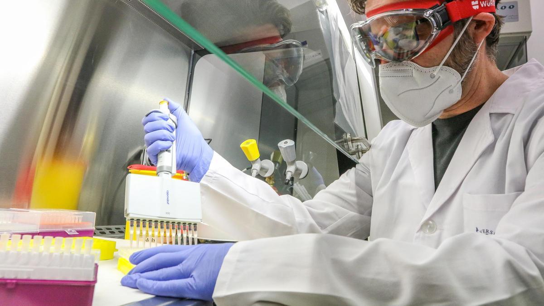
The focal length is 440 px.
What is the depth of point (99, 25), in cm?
106.9
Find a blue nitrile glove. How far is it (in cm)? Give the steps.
Position in the image: (177, 270)
Endpoints: (120, 280), (222, 264)
Span in the image = √((222 − 120)² + (280 − 264)²) = 103 px
Physical span ≈ 15.0 cm
Depth = focal length × physical span ÷ span in the image = 440 × 15.0 ÷ 103 = 64.1 cm
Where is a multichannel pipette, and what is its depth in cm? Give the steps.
Position in the image: (161, 202)
Endpoints: (161, 100), (161, 244)
Span in the image = 244 − 100 = 144 px
Physical span ≈ 24.6 cm
Depth = focal length × physical span ÷ span in the image = 440 × 24.6 ÷ 144 = 75.2 cm
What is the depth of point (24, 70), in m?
0.935
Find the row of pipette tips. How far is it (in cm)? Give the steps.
Position in the image: (161, 233)
Endpoints: (128, 233), (197, 234)
Span in the image = √((197 − 128)² + (234 − 233)²) = 69 px
Physical span ≈ 12.9 cm
Depth = focal length × physical span ÷ span in the image = 440 × 12.9 ÷ 69 = 82.3 cm
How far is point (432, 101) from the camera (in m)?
0.949
